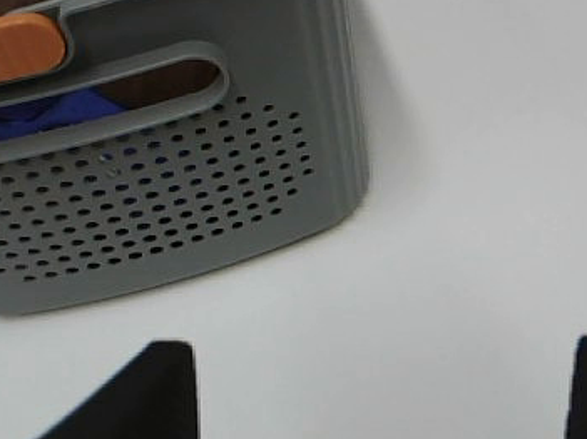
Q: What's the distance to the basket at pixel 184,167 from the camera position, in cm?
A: 37.7 centimeters
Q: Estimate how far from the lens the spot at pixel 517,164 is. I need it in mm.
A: 461 millimeters
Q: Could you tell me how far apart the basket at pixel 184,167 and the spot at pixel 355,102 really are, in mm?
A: 89 millimeters
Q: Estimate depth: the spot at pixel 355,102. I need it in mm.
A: 403 millimeters
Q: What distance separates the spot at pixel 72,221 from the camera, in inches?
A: 15.4 inches
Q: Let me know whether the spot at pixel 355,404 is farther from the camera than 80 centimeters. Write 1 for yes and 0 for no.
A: 0
